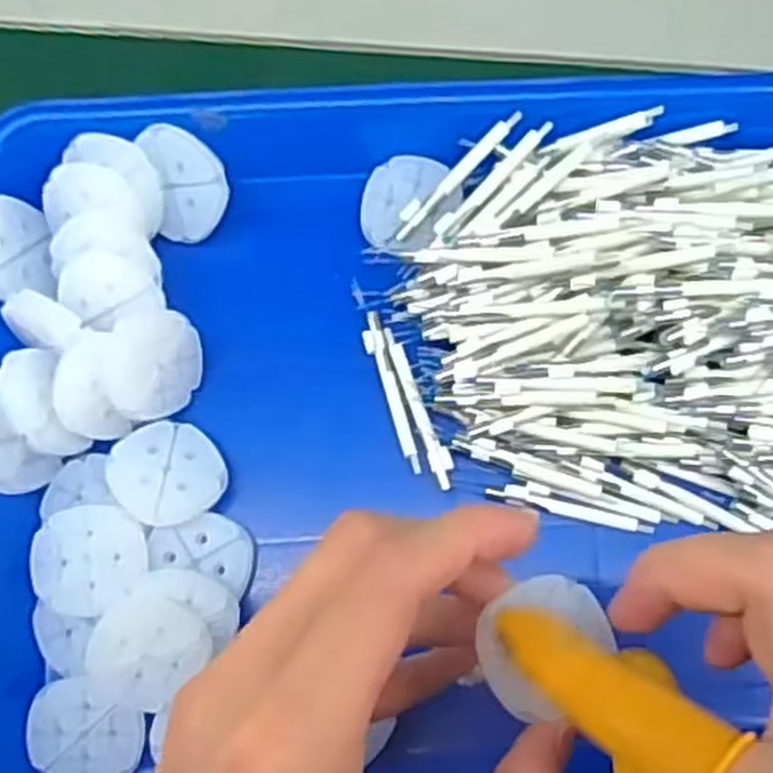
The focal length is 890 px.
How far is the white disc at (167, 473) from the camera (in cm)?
29.4
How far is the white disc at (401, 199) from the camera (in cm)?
31.4
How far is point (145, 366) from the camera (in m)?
0.287
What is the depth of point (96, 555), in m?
0.284
